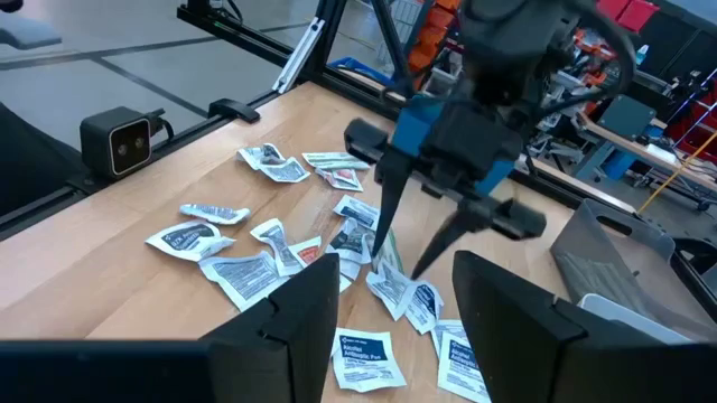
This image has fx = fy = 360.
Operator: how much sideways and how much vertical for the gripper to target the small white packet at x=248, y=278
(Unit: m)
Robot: 0.098 m to the left, 0.098 m down
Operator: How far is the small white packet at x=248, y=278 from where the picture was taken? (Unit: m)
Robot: 0.280 m
